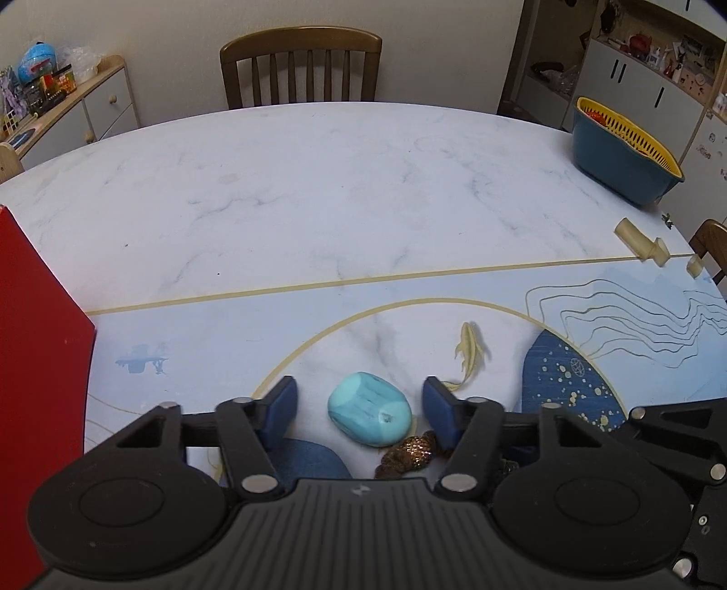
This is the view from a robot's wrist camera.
More than 16 millimetres wide: is that true of the turquoise block located at 367,406? (Y/N)
Y.
What depth would a depth sensor at the camera report for the turquoise block located at 367,406?
144 millimetres.
